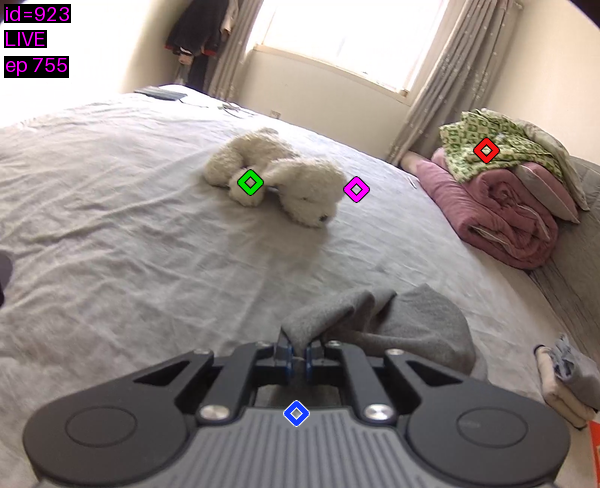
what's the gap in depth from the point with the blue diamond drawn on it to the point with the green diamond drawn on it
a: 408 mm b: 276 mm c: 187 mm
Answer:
a
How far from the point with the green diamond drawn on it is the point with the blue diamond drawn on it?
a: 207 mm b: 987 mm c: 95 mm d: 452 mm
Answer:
d
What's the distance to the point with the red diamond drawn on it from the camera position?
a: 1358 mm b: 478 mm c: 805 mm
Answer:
c
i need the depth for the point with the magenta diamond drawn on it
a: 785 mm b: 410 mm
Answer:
a
